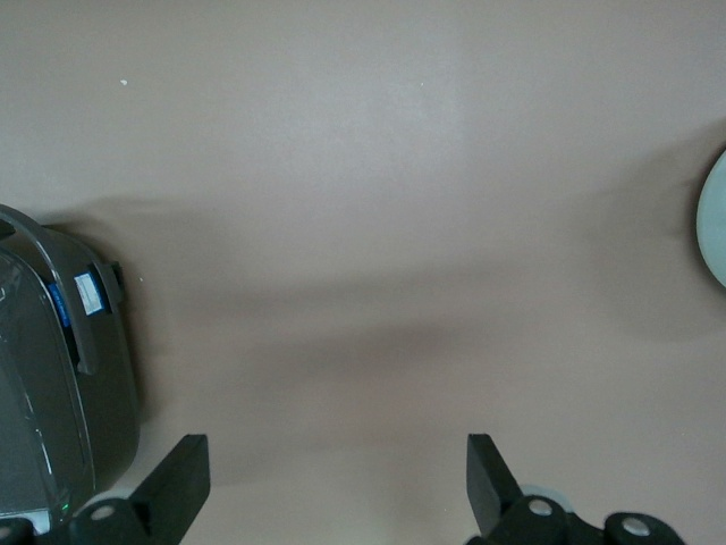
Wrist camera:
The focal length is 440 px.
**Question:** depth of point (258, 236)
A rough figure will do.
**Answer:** Somewhere near 570mm.

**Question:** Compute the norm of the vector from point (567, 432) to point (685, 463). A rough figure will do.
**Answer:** Just about 178mm.

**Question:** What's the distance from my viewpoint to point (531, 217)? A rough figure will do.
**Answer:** It's roughly 558mm from the lens.

